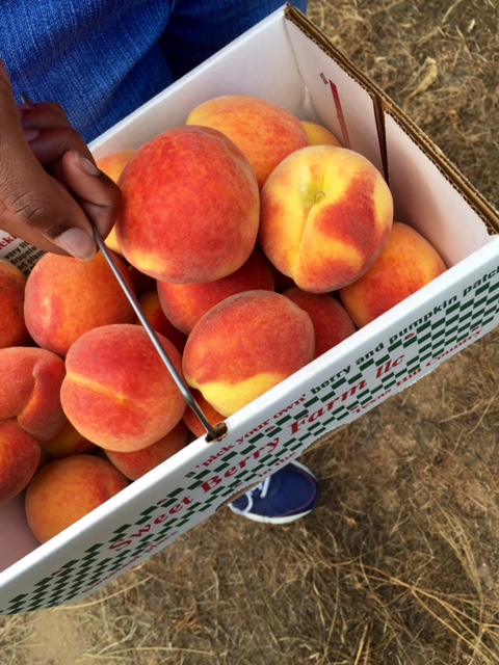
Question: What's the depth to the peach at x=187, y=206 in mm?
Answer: Around 475 millimetres.

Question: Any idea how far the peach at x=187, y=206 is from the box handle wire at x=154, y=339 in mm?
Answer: Around 68 millimetres.

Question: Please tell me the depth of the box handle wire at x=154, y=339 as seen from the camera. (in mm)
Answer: Around 458 millimetres.

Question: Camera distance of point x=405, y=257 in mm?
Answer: Around 525 millimetres.

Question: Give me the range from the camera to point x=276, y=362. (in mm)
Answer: Around 480 millimetres.

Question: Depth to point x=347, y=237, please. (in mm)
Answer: Around 492 millimetres.

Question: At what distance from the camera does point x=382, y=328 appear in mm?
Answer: Around 458 millimetres.

